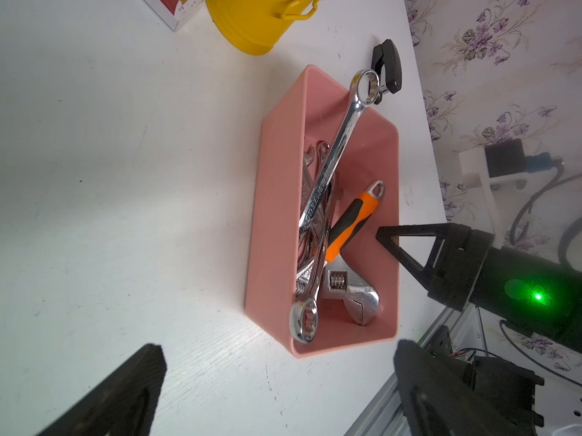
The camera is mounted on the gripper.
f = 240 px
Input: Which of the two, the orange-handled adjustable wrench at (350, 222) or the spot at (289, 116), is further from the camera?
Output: The orange-handled adjustable wrench at (350, 222) sits farther back.
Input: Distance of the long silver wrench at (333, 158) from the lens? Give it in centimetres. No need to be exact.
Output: 24 cm from the camera.
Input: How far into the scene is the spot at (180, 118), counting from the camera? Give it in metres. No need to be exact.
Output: Depth: 0.23 m.
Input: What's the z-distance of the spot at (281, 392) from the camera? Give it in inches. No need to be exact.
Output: Somewhere near 11 in.
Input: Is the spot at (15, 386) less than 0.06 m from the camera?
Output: No
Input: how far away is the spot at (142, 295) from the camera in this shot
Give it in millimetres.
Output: Looks like 195 mm.
